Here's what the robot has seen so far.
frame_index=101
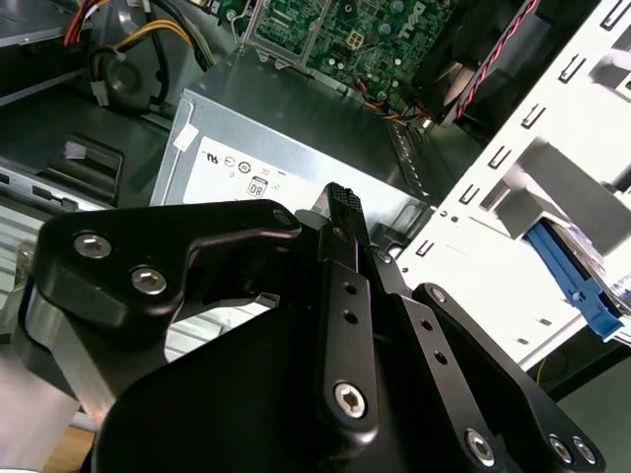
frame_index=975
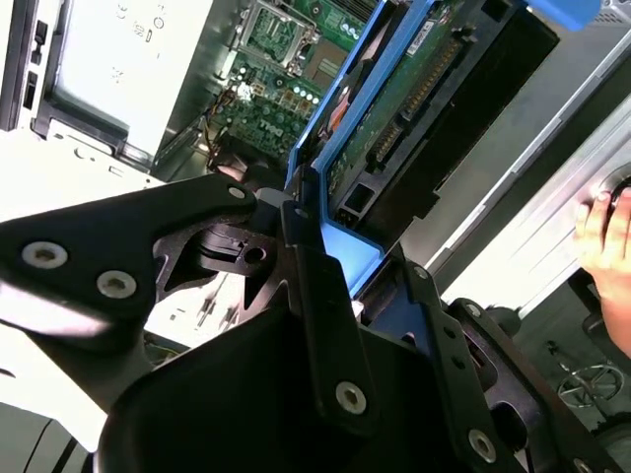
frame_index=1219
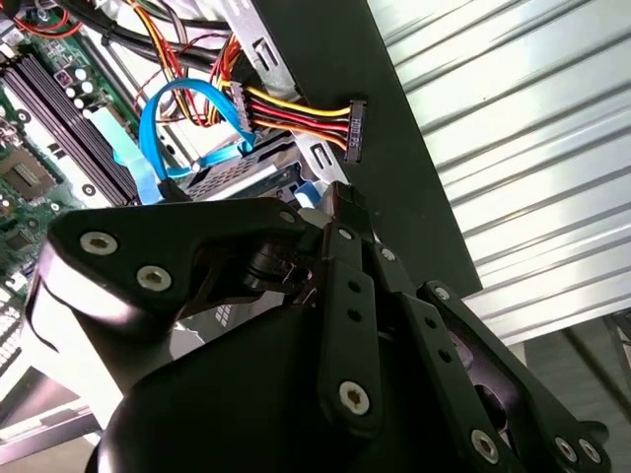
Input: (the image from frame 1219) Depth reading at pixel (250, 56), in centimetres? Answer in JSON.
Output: {"result_cm": 15.2}
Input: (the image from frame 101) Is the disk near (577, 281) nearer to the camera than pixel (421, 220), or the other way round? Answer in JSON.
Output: {"result": "pixel (421, 220)"}
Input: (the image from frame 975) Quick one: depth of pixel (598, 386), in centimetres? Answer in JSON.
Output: {"result_cm": 168.1}
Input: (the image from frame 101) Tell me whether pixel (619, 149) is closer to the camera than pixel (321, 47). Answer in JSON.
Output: {"result": false}
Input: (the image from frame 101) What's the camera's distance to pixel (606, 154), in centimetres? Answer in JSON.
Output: {"result_cm": 34.8}
